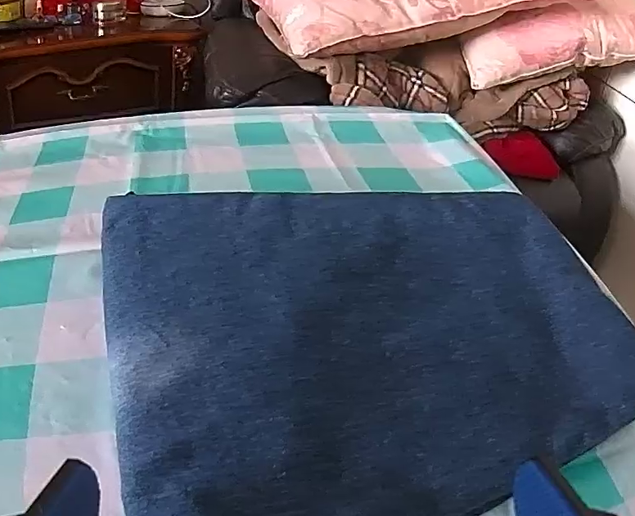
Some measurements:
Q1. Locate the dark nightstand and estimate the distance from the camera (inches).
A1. (82,70), 40.1 inches

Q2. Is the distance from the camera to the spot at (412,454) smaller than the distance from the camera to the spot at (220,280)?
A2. yes

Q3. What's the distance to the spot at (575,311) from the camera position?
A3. 12.3 inches

